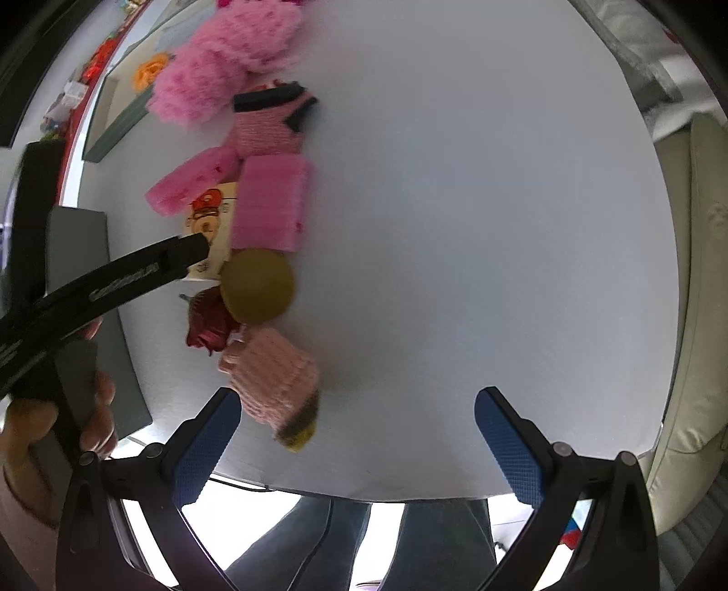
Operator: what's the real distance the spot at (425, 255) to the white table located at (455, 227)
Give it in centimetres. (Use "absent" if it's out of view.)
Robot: 2.6cm
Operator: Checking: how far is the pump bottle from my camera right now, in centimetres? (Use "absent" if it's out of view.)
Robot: absent
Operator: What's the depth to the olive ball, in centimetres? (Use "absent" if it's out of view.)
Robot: 15.8cm
